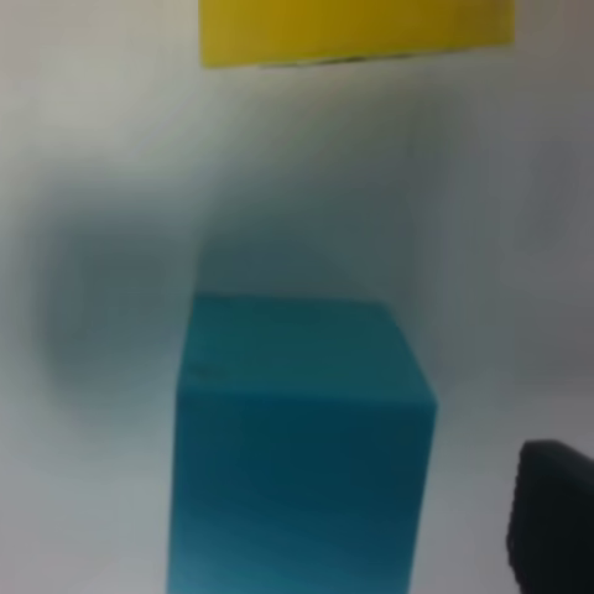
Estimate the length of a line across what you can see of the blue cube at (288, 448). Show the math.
True size: about 3.9 cm
Opposite edges: (175, 443), (429, 455)
Apparent size = sqrt((429 - 175)^2 + (455 - 443)^2) = 254 px
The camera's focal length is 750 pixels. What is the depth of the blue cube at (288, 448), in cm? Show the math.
Depth = focal length * true size / apparent size = 750 * 3.9 / 254 = 11.5 cm
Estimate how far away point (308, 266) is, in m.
0.152
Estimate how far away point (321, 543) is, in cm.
12.3
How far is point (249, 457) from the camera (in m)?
0.117
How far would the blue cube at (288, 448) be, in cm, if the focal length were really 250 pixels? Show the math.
Depth = focal length * true size / apparent size = 250 * 3.9 / 254 = 3.8 cm
